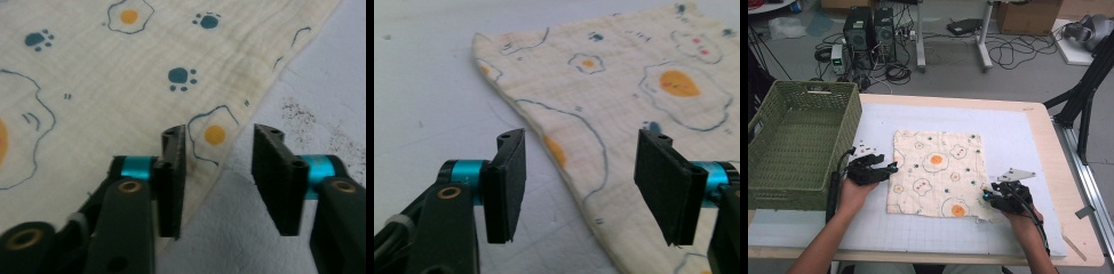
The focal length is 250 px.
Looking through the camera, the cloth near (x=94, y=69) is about 14 cm away.
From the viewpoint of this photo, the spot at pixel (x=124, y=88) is 13 cm away.
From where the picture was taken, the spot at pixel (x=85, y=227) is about 6 cm away.
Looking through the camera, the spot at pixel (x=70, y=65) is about 14 cm away.
